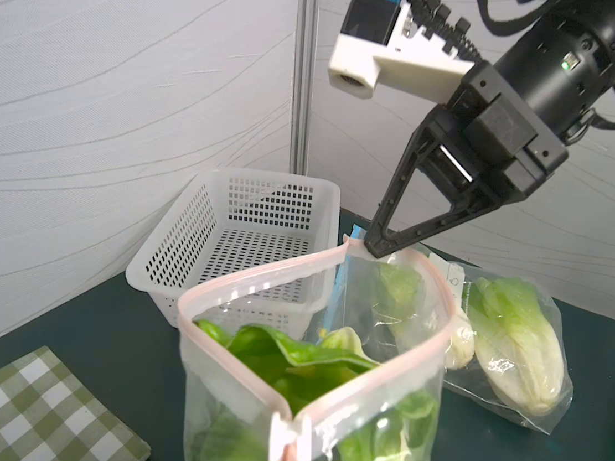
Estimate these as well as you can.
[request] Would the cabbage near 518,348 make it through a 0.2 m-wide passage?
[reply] Yes.
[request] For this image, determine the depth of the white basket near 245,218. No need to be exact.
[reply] Around 76 cm.
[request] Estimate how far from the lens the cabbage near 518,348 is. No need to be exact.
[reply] About 45 cm.
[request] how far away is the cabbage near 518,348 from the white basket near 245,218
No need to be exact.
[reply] About 53 cm, straight-line.
